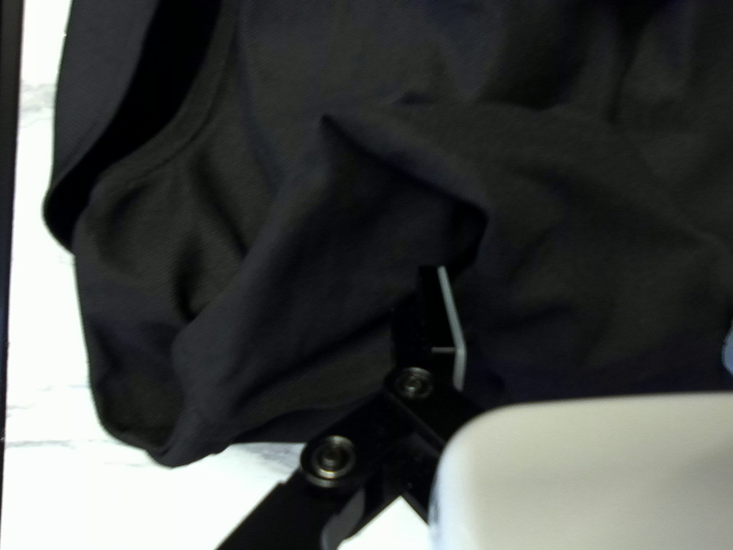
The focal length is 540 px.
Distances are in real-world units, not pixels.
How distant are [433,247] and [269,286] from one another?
48mm

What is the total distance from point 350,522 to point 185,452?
81mm

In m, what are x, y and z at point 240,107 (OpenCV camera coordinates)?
(-0.040, -0.054, 0.172)

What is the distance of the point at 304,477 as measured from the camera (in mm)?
94

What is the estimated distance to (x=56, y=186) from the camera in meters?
0.158

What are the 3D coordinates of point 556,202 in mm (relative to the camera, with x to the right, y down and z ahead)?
(50, -19, 143)

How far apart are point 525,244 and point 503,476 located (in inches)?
3.21

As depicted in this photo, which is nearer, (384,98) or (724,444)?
(724,444)

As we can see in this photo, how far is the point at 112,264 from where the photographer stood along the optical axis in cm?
15.4

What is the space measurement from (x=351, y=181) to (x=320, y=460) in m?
0.073

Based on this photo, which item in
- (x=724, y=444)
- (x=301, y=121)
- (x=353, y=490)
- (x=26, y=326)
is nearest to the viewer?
(x=724, y=444)

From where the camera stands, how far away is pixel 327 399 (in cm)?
16.0

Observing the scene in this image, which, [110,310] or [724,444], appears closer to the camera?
[724,444]

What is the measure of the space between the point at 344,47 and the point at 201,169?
0.058 meters

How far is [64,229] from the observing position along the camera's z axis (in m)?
0.164

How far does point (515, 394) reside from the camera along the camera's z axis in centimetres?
15.9

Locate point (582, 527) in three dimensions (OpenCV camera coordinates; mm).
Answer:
(26, 30, 63)

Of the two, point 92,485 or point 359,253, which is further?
point 92,485

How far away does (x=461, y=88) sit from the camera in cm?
15.3

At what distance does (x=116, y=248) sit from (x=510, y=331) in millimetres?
115

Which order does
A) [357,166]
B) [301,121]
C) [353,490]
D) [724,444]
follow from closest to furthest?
[724,444] < [353,490] < [357,166] < [301,121]

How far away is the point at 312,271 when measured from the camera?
0.145 metres

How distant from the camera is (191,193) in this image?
0.540ft
